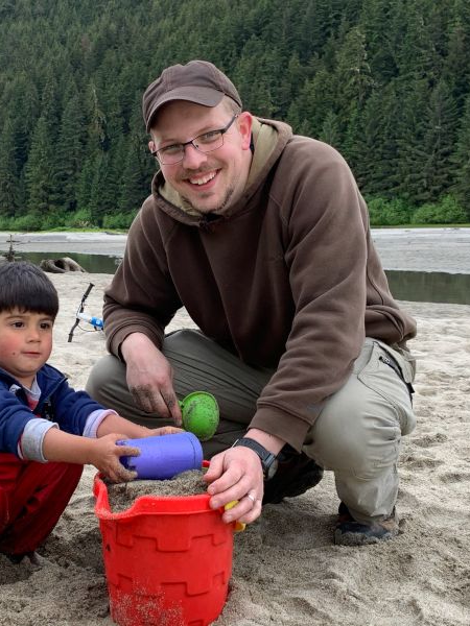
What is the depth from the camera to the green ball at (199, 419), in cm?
297.3
